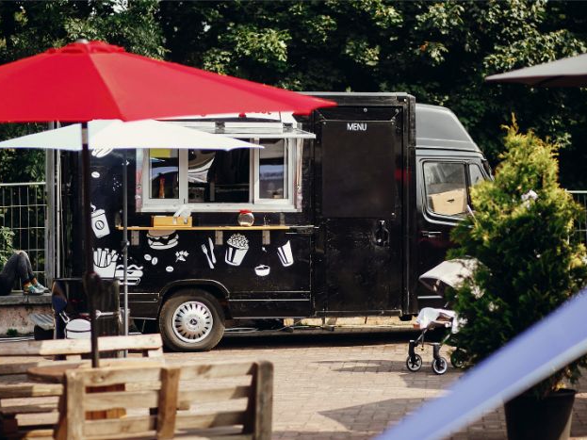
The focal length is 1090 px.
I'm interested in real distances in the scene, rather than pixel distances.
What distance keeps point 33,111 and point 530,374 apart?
3822mm

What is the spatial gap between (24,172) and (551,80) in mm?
14512

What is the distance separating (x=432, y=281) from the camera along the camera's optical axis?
11.4 m

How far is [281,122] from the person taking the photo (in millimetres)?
13539

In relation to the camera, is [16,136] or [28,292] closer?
[28,292]

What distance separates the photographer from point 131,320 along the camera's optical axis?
13.9 m

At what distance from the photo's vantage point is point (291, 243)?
540 inches

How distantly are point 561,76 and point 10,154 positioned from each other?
51.2 ft

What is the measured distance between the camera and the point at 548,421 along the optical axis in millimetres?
7574

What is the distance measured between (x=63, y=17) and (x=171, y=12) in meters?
3.76

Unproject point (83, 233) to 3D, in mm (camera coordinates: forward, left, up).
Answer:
(13533, 2615, -164)

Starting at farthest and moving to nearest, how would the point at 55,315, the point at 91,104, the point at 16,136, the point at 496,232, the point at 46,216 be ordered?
the point at 16,136, the point at 46,216, the point at 55,315, the point at 496,232, the point at 91,104

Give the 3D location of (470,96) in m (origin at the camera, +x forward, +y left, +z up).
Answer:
(21.88, -3.56, 2.48)

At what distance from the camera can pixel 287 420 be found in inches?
356

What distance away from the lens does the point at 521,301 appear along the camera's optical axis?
774cm

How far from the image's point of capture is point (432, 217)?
14.1 m

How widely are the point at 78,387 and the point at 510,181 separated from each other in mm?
3758

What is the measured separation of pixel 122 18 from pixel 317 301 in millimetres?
9385

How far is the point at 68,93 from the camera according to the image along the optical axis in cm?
623

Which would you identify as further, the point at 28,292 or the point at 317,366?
the point at 28,292

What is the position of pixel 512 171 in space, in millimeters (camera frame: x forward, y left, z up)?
(8058, -1618, 363)

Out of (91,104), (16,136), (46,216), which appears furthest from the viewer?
(16,136)

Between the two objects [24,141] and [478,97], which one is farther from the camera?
[478,97]
